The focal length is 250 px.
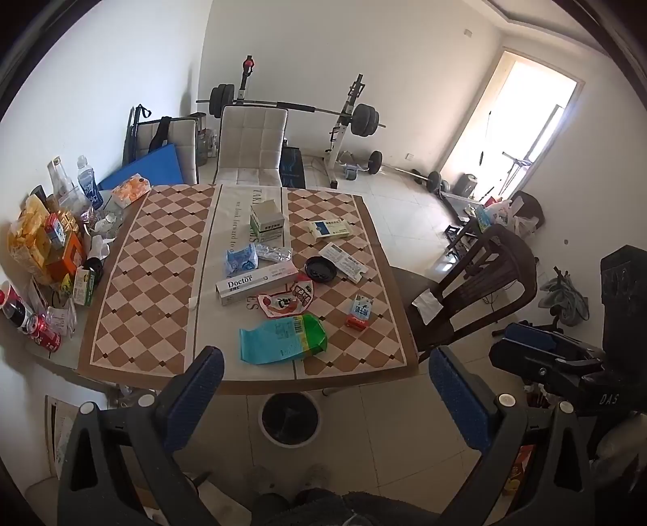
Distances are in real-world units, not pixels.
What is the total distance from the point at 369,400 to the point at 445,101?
2706mm

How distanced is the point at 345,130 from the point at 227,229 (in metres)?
1.828

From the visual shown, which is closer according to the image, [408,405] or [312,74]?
[408,405]

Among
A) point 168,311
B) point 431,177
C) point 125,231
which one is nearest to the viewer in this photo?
point 168,311

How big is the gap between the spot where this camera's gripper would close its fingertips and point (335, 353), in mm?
468

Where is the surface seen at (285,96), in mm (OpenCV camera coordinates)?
(-354, -1575, 1803)

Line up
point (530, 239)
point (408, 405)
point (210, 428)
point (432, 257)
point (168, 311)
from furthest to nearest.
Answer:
point (432, 257)
point (530, 239)
point (408, 405)
point (210, 428)
point (168, 311)

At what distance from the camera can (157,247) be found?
57.4 cm

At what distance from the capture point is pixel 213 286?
22.07 inches

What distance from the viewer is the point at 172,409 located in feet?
0.217

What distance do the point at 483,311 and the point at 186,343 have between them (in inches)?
82.39

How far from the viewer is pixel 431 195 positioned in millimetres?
2762

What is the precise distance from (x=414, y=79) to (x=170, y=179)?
222.0 centimetres

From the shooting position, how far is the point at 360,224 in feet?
2.924

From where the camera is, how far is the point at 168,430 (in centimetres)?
6.1

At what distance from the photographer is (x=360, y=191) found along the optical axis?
2.328m

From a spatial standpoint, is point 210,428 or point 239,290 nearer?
point 239,290

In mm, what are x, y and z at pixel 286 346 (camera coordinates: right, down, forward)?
(-84, 157, 515)

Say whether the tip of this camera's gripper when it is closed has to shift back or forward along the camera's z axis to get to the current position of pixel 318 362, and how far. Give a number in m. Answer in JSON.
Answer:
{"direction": "forward", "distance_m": 0.414}

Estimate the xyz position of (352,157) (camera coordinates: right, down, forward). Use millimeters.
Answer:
(292, -1250, 2492)

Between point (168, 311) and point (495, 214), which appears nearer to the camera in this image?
point (168, 311)

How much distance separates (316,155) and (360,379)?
8.031 ft

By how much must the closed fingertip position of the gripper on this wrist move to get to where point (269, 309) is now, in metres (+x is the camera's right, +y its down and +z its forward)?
(-0.132, 0.052, 0.454)

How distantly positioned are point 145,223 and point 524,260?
4.421 feet

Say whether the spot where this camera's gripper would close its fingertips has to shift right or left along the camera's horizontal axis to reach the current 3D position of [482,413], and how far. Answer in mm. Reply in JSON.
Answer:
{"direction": "right", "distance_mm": 56}

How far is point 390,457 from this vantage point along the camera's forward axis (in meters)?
0.982

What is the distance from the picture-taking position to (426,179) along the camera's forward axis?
2.748 metres
